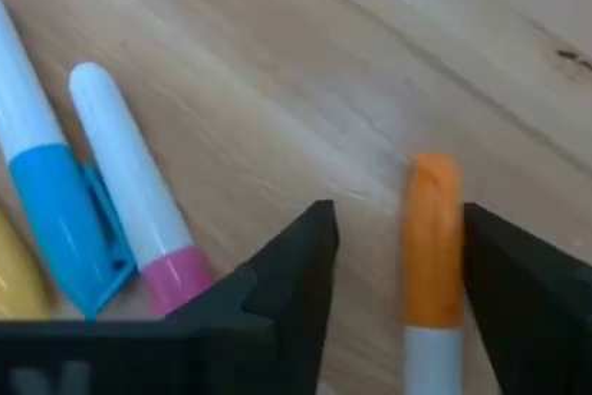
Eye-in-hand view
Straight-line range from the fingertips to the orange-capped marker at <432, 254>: 0.6 inches.
